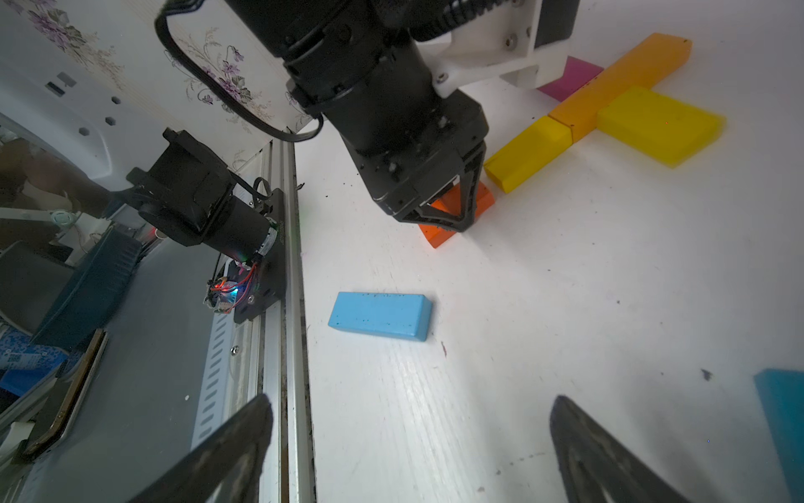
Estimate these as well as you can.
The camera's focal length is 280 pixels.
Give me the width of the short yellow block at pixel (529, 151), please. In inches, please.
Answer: It measures about 1.2 inches.
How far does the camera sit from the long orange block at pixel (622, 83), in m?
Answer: The camera is 0.203 metres from the long orange block at pixel (622, 83).
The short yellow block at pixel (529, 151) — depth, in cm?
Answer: It's 21.7 centimetres away.
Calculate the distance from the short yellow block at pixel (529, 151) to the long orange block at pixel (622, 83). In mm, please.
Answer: The distance is about 75 millimetres.
